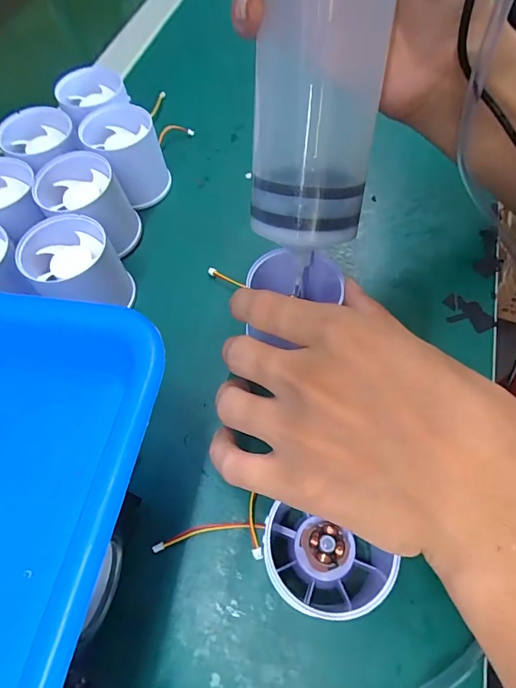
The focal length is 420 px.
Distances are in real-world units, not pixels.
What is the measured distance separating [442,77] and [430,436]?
0.513 ft

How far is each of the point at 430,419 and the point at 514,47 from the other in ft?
0.579

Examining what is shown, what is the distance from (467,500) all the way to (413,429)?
27mm

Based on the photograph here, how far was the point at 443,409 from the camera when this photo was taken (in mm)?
143

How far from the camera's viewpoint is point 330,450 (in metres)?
0.150

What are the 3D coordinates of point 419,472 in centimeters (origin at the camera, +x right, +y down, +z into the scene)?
(5.4, 4.3, 14.0)

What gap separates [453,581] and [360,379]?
7.2cm

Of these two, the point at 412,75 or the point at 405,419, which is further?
the point at 412,75

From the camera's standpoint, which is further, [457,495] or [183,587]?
[183,587]

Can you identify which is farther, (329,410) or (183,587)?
(183,587)

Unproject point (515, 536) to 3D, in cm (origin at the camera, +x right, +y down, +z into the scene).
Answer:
(7.9, 5.9, 12.9)

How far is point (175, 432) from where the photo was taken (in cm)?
24.5

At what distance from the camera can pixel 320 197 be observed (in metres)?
0.180

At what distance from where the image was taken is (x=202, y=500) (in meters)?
0.221

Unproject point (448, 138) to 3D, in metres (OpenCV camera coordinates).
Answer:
(0.099, -0.107, 0.219)

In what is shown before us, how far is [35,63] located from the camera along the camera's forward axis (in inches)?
35.54

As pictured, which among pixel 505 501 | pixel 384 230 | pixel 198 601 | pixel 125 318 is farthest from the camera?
pixel 384 230

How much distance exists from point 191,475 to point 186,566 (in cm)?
4.4

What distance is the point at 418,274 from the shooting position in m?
0.283

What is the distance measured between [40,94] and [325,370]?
3.750 ft

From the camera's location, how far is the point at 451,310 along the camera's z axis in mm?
268

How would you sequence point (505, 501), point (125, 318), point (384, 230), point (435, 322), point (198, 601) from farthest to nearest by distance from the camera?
1. point (384, 230)
2. point (435, 322)
3. point (198, 601)
4. point (125, 318)
5. point (505, 501)

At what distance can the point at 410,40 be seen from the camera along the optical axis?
176 mm
